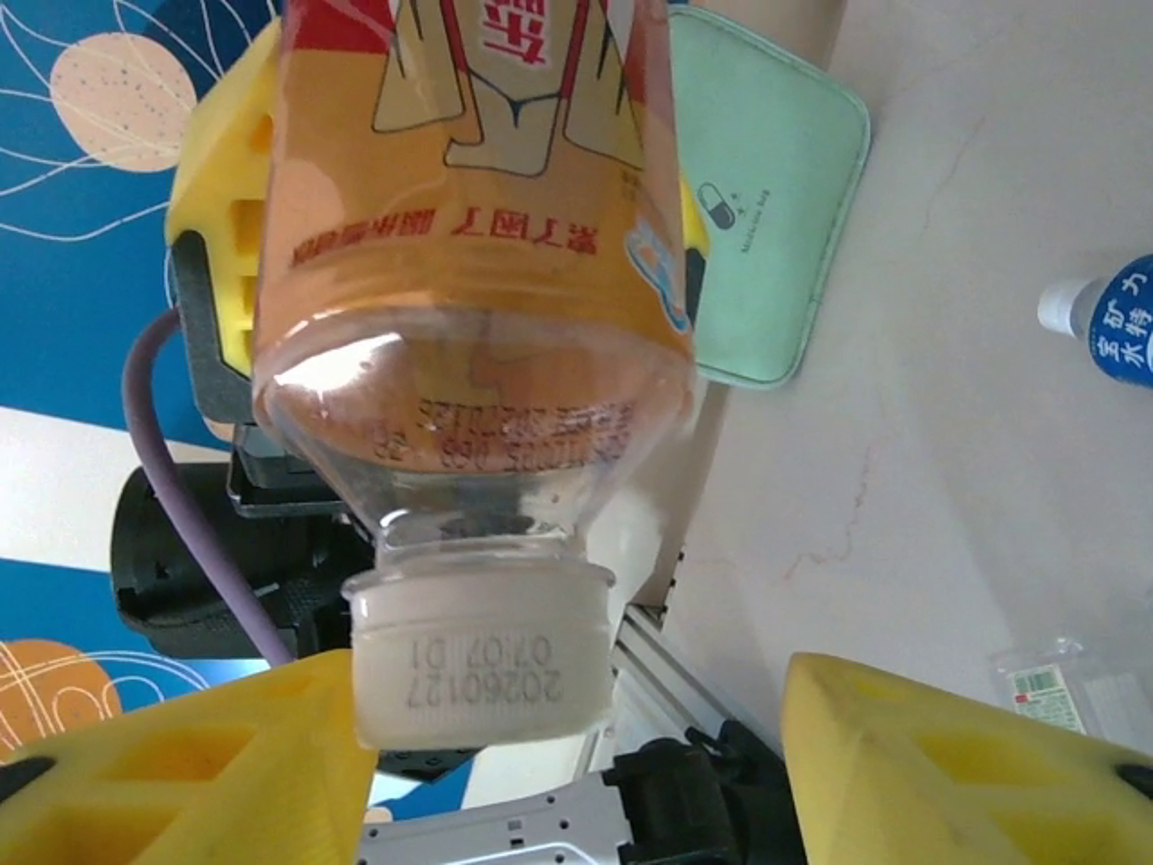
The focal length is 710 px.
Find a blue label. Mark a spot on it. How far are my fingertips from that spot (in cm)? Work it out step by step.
Where the fingertips would meet: pixel (583, 685), depth ≈ 9.4 cm
Blue label: pixel (1123, 316), depth ≈ 31.8 cm
Ahead = object depth − fingertip depth = 31.8 − 9.4 = 22.4 cm
Right of the fingertips ≈ 24.8 cm
Down from the fingertips ≈ -8.6 cm
Total distance = √(ahead² + right² + down²) = √(22.4² + 24.8² + (-8.6)²) = 34.5 cm
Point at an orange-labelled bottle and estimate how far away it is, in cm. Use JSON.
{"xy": [474, 343], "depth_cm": 7.1}
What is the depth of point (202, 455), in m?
0.612
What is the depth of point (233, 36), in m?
0.567
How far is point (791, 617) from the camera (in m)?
0.553
